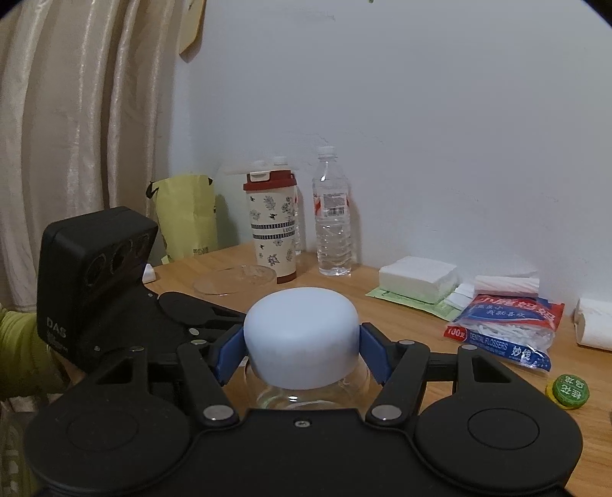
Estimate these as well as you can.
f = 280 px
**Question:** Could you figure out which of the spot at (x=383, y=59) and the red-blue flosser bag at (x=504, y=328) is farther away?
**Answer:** spot at (x=383, y=59)

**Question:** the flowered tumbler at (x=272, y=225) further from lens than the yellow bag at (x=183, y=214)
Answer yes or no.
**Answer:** No.

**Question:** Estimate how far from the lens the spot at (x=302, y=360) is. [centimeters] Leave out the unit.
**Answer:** 11

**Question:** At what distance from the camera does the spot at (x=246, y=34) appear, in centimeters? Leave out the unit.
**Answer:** 62

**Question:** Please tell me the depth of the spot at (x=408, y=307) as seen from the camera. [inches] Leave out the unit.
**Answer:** 14

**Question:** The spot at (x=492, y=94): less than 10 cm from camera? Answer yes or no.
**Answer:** No.

